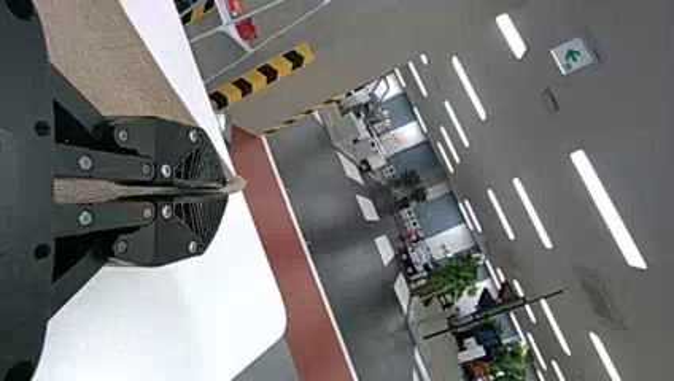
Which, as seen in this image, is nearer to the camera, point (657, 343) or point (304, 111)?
point (304, 111)

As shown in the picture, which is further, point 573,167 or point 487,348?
point 487,348

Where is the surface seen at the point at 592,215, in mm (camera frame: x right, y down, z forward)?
(2766, 290, 3786)

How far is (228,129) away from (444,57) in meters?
5.97

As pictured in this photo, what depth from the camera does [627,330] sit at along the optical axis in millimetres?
4184

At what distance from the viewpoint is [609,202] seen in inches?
129.52

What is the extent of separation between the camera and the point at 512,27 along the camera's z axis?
143.88 inches

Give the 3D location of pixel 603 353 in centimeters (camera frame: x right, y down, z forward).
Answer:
(400.2, 252.4, 524.4)

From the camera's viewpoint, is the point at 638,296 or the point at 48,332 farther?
the point at 638,296

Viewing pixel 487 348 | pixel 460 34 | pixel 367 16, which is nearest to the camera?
pixel 367 16

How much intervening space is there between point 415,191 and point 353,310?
31.817ft

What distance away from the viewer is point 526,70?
3.79 metres

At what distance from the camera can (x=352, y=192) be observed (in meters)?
6.42

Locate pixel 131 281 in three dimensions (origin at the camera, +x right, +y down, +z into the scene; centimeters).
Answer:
(-15.1, 6.7, 24.5)

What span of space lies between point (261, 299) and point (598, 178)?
3.90m

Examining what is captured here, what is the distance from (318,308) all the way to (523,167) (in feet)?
13.46

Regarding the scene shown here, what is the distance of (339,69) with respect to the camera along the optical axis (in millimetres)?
2408

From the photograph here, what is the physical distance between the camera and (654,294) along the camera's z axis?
3.27 m

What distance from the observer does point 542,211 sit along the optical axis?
17.244ft

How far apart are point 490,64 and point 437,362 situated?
5676 millimetres

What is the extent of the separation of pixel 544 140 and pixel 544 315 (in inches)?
215.65

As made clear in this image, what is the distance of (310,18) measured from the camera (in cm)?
207.5

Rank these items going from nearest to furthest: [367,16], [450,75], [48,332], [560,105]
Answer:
[48,332] → [367,16] → [560,105] → [450,75]
